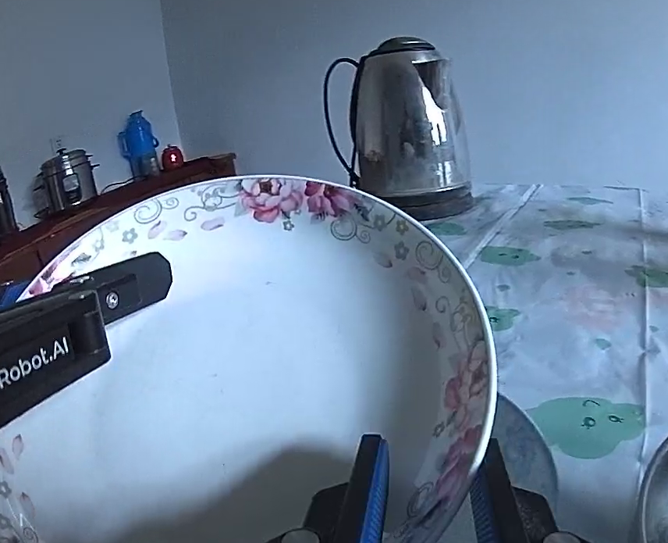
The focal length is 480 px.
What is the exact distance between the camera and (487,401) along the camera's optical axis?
0.11m

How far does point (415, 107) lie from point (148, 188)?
1794 millimetres

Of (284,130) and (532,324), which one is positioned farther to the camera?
(284,130)

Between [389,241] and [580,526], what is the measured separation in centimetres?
14.1

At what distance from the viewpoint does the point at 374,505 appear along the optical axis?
0.08m

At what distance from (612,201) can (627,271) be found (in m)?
0.26

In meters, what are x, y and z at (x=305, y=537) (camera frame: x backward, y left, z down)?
(-0.072, 0.006, 0.044)

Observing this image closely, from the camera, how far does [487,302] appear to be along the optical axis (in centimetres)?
36.6

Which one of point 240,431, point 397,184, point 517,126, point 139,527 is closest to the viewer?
point 139,527

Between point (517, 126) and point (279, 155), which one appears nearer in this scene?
point (517, 126)

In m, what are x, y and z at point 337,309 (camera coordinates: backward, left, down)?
(-0.171, -0.001, 0.014)

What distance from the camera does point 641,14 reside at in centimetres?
125.6

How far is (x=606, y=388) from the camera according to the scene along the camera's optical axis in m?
0.24

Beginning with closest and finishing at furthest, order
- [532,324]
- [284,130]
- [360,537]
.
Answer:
[360,537]
[532,324]
[284,130]

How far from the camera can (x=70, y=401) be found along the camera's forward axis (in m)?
0.14

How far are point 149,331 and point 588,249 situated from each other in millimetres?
417

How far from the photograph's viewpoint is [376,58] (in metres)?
0.60

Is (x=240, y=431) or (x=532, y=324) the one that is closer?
(x=240, y=431)

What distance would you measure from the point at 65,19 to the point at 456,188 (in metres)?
2.39

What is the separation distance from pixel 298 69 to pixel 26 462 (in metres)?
2.22

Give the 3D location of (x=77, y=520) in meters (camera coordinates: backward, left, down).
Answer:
(-0.115, 0.081, 0.070)

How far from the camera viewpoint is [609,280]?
1.186ft

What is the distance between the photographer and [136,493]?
5.08 inches
